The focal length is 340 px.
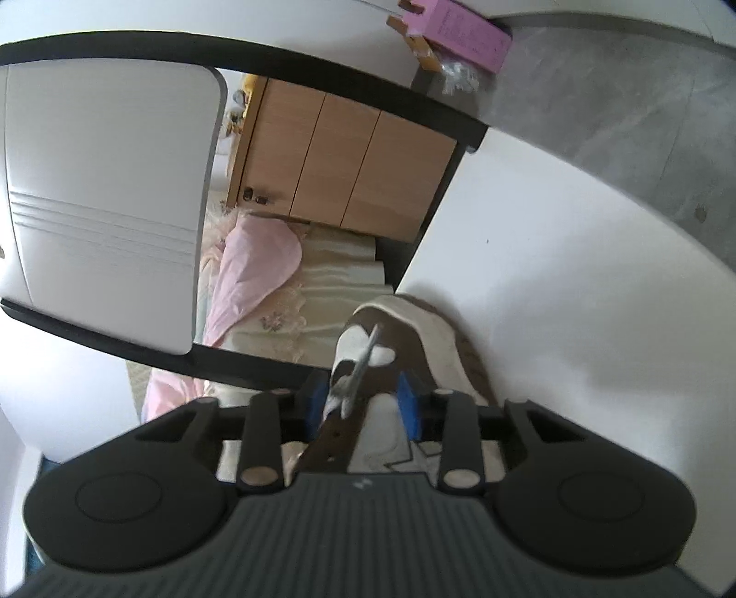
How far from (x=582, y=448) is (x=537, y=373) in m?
0.108

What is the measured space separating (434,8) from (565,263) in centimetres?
86.6

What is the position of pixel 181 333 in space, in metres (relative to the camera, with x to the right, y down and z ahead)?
(-0.190, 0.038, 0.324)

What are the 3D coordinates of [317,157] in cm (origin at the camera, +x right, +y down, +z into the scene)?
(-11.4, -35.3, 81.0)

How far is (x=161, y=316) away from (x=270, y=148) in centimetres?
60.1

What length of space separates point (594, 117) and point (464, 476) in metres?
0.744

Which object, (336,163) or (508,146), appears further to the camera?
(336,163)

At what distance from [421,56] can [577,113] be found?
1.606 ft

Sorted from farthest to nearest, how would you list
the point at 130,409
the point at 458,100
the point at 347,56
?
the point at 130,409 → the point at 347,56 → the point at 458,100

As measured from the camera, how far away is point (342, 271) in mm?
941

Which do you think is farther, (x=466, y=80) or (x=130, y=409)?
(x=130, y=409)

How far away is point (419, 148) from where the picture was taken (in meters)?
0.852

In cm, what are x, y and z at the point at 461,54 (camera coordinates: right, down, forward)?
(26.5, -65.1, 72.1)

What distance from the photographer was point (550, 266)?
0.158 meters

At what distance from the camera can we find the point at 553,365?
5.83 inches

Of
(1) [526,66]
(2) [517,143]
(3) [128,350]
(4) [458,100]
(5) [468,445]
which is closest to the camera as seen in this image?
(5) [468,445]

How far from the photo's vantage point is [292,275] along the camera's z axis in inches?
34.12

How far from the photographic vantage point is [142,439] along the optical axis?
0.209 ft

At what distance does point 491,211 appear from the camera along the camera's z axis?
207 mm

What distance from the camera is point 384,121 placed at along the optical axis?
31.12 inches

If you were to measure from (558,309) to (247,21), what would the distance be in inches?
50.77

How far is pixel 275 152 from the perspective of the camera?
776mm

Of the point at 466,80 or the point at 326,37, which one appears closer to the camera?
the point at 466,80
